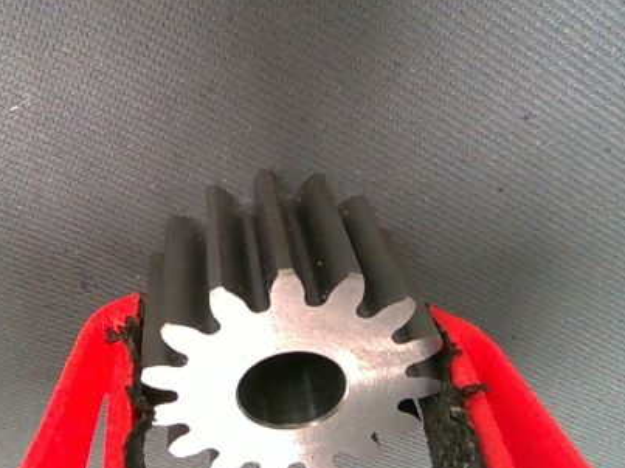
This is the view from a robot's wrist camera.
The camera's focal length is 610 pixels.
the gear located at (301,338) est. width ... 4 centimetres
